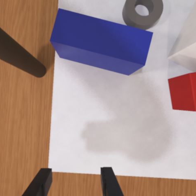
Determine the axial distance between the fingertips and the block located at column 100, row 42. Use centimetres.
8.7

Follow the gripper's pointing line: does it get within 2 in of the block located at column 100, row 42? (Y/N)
N

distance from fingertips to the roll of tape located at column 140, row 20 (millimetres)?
247

